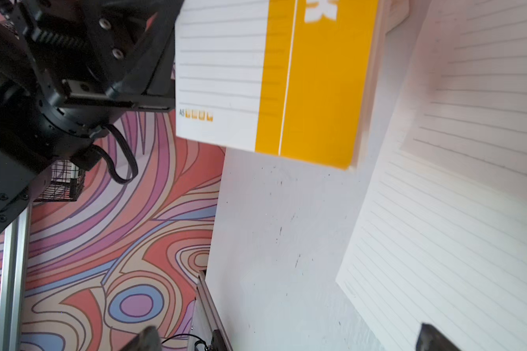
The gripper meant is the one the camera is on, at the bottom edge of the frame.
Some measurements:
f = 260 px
Input: remaining fingertip advance to the notebook seen at column 280, row 27? I need it in cm. Tell me briefly.
Output: 10.1 centimetres ahead.
Input: For the notebook seen at column 280, row 27, what's the left/right correction for the gripper? I need it in cm. Tell me briefly.
Output: Approximately 0.7 centimetres to the left.
Input: For the hand to aim right at the notebook seen at column 280, row 27, up or down according to its camera? Use a full sentence.
Output: Shift up, then it points at the notebook seen at column 280, row 27.
